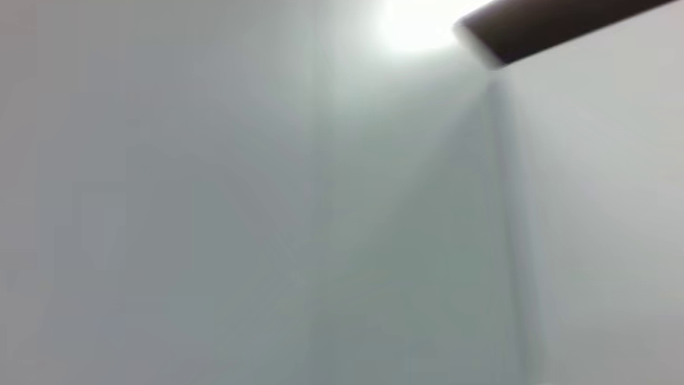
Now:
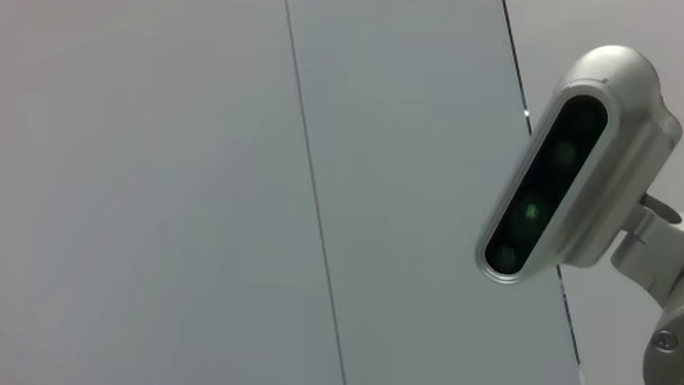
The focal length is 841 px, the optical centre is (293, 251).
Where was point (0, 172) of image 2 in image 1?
[6, 367]
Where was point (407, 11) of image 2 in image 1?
[406, 286]
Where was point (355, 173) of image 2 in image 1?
out of view
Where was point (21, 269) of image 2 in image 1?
out of view
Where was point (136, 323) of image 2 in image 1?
out of view
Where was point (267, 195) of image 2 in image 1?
out of view
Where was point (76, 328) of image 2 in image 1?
out of view
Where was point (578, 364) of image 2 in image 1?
out of view
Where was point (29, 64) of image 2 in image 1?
[59, 278]
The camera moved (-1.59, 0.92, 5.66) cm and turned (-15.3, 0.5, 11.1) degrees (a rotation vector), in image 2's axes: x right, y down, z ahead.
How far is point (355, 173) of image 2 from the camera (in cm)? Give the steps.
Same point in image 1: out of view, so can't triangulate
Estimated depth ≈ 70.0 cm
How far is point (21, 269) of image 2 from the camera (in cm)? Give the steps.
Same point in image 1: out of view, so can't triangulate
Estimated depth ≈ 47.2 cm
